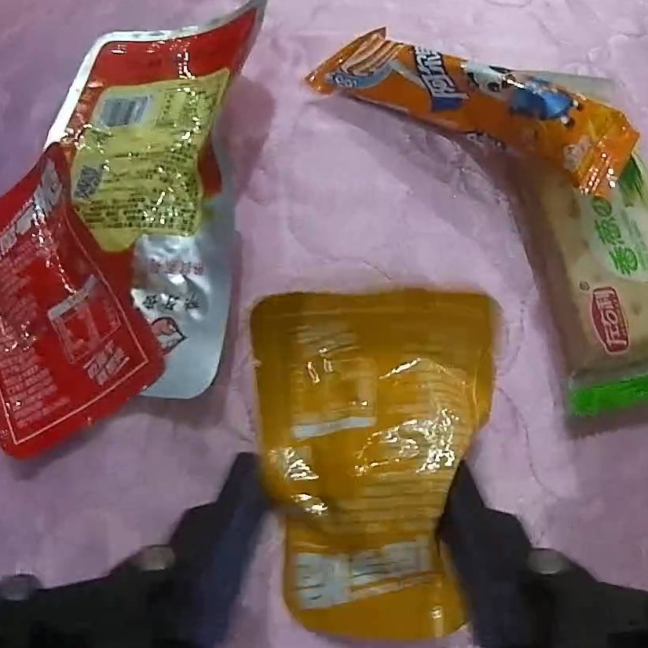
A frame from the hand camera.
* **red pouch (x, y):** (x=49, y=319)
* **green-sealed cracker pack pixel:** (x=623, y=272)
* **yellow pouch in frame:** Yes.
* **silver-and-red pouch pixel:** (x=152, y=160)
